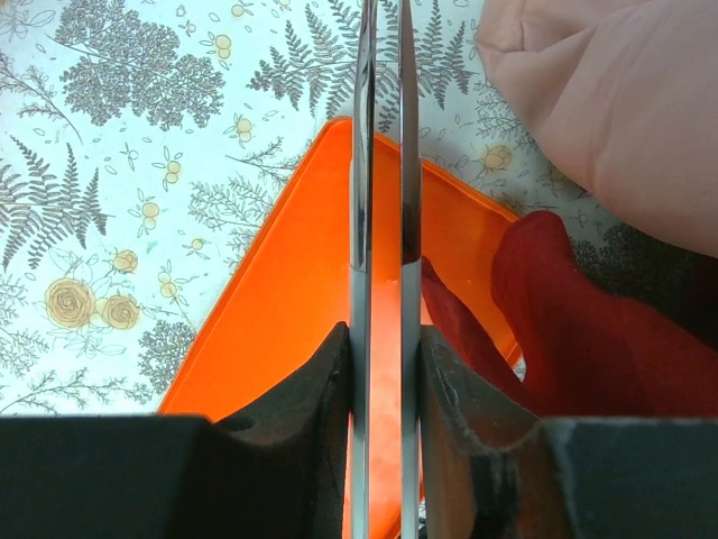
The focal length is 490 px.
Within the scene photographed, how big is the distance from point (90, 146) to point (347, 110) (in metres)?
0.19

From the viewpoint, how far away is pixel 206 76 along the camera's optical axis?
35.6 centimetres

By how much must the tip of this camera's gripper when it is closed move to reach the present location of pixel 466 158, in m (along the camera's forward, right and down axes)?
(0.195, 0.068, -0.099)

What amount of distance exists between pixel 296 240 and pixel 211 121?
0.347 ft

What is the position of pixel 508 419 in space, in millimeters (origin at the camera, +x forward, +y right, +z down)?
(75, 24, 24)

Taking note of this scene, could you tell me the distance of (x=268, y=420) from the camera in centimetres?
7.6

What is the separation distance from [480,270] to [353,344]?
0.778 ft

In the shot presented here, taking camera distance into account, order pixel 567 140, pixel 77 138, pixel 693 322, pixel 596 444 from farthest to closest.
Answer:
pixel 77 138
pixel 693 322
pixel 567 140
pixel 596 444

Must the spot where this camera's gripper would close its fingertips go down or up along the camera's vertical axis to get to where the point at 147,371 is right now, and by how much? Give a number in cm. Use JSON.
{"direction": "down", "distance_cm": 5.9}

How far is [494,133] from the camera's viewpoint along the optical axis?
340 millimetres

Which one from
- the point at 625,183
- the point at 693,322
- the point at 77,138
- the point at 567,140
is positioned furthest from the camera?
the point at 77,138

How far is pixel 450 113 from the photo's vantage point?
341 millimetres

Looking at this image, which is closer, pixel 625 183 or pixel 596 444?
pixel 596 444

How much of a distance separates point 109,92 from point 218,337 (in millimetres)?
195

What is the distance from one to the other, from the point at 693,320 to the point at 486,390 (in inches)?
12.43

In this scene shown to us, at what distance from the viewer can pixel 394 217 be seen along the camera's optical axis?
34.8cm

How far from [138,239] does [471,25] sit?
0.945 ft

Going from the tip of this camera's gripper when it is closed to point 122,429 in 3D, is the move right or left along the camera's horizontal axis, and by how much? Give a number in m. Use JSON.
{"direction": "left", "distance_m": 0.025}

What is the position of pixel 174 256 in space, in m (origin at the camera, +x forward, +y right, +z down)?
(0.374, -0.138, -0.010)

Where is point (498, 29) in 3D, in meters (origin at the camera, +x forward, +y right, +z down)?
(0.327, 0.096, -0.164)

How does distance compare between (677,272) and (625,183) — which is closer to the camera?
(625,183)

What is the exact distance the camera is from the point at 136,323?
382 millimetres

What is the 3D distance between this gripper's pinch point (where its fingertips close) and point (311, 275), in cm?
21.7

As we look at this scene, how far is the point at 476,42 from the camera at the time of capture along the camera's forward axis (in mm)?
334

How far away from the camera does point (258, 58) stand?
0.35 m

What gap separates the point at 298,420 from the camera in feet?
0.25

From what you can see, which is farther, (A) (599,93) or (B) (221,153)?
(B) (221,153)
